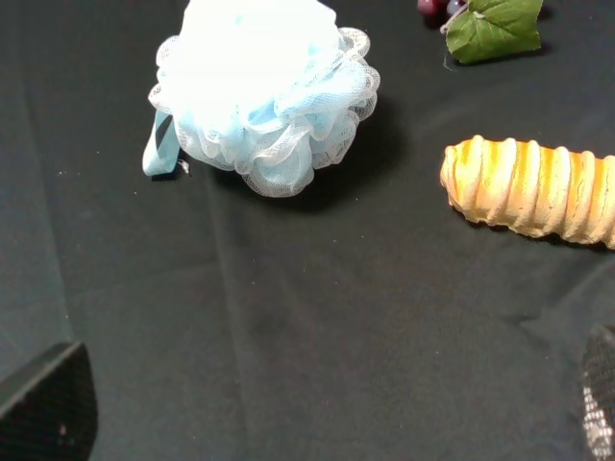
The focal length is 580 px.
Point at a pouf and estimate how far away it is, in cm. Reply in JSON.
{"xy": [264, 91], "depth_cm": 36.0}
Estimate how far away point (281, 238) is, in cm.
41.3
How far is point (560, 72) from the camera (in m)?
0.48
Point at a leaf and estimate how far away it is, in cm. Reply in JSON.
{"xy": [495, 27], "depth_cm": 46.4}
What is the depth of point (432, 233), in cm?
41.0
